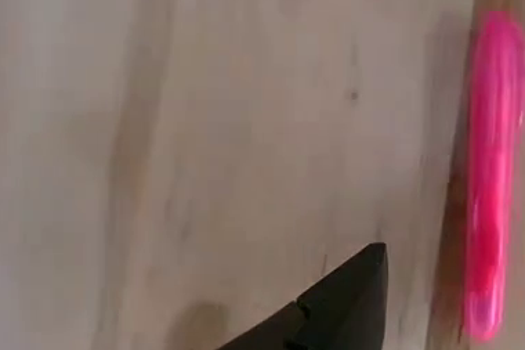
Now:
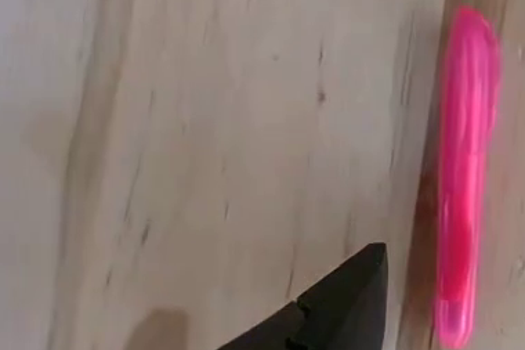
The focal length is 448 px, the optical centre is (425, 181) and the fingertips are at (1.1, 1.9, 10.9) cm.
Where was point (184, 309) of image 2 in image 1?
[222, 302]
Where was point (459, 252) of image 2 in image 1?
[487, 248]
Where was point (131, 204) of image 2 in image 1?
[171, 203]
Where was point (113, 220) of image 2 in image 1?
[155, 218]
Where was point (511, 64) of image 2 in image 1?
out of view
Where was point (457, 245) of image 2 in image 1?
[486, 242]
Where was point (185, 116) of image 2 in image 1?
[221, 118]
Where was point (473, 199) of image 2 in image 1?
[501, 199]
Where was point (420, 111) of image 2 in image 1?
[449, 111]
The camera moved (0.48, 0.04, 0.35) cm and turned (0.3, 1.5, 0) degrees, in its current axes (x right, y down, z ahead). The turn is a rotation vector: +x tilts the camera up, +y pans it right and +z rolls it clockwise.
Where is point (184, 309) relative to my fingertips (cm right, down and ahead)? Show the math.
In image 1: (222, 302)
Lens distortion: small
With the camera's turn undone = (222, 302) rotated by (-0.3, -1.5, 0) degrees = (207, 306)
Shift in x = 207 - 184 = 23 px
Pixels from centre = 207 - 425 = -218 px
Depth = (focal length * move right - pixels from centre * move ahead) / shift = (448 * 0.48 - (-218) * 0.35) / 23 = (215.04 - (-76.3)) / 23 = 291.34 / 23 = 12.7 cm
Right of the camera = (x - centre x) * depth / focal length = (184 - 425) * 12.7 / 448 = -6.8 cm
Down from the camera = (y - centre y) * depth / focal length = (309 - 181) * 12.7 / 448 = 3.6 cm
Offset = (right, down, depth) - fingertips = (-6.8, 3.6, 12.7) - (1.1, 1.9, 10.9) = (-7.9, 1.7, 1.8) cm
Between the fingers? no
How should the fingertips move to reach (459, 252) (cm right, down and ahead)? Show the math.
In image 1: (487, 248)
Lens distortion: small
With the camera's turn undone = (487, 248) rotated by (-0.3, -1.5, 0) degrees = (475, 250)
Shift in x = 475 - 459 = 16 px
Pixels from centre = 475 - 425 = 50 px
Depth = (focal length * move right - pixels from centre * move ahead) / shift = (448 * 0.48 - 50 * 0.35) / 16 = (215.04 - 17.5) / 16 = 197.54 / 16 = 12.3 cm
Right of the camera = (x - centre x) * depth / focal length = (459 - 425) * 12.3 / 448 = 0.9 cm
Down from the camera = (y - centre y) * depth / focal length = (252 - 181) * 12.3 / 448 = 1.9 cm
Offset = (right, down, depth) - fingertips = (0.9, 1.9, 12.3) - (1.1, 1.9, 10.9) = (-0.2, 0.0, 1.4) cm
Between the fingers? maybe
